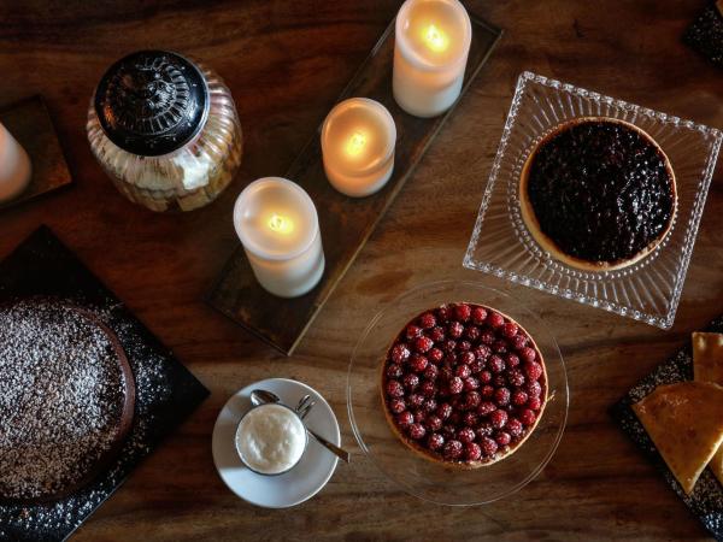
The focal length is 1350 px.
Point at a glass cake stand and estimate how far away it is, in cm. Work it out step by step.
Location: (412, 461)
Opposite edges: (374, 317), (523, 485)
Apparent size = sqrt((523 - 374)^2 + (485 - 317)^2) = 225 px
True size: about 26.2 cm
Distance = focal length * true size / apparent size = 1350 * 26.2 / 225 = 157.2 cm
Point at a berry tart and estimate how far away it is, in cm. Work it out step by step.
Location: (463, 386)
Opposite edges: (386, 359), (541, 411)
Apparent size = sqrt((541 - 386)^2 + (411 - 359)^2) = 163 px
True size: about 18.7 cm
Distance = focal length * true size / apparent size = 1350 * 18.7 / 163 = 154.9 cm
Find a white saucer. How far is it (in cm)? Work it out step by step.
Location: (298, 475)
Opposite edges: (231, 490), (327, 402)
Apparent size = sqrt((327 - 231)^2 + (490 - 402)^2) = 130 px
True size: about 15.0 cm
Distance = focal length * true size / apparent size = 1350 * 15.0 / 130 = 155.8 cm
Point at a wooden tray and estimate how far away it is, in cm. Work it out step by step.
Location: (338, 206)
Opposite edges: (251, 331), (472, 16)
Apparent size = sqrt((472 - 251)^2 + (331 - 16)^2) = 385 px
True size: about 46.0 cm
Distance = focal length * true size / apparent size = 1350 * 46.0 / 385 = 161.3 cm
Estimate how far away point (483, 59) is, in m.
1.63
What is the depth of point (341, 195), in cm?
161.3
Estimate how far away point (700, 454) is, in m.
1.55
